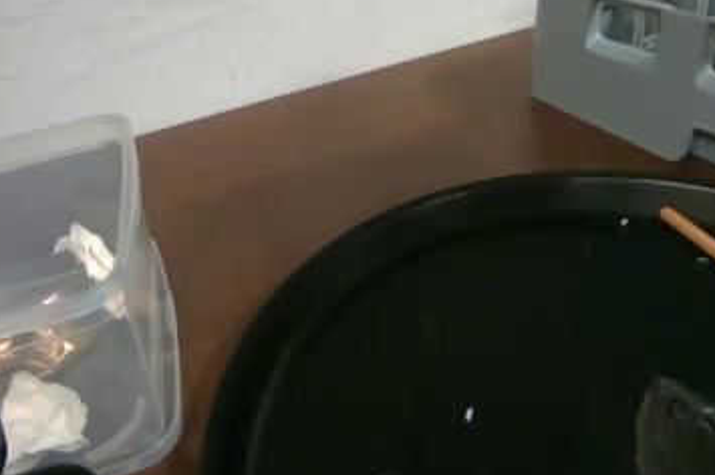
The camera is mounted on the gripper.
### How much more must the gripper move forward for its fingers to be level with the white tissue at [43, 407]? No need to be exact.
About 15 cm, forward only.

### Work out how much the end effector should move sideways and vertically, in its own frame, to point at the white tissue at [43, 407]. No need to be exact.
Move 12 cm left and 14 cm down.

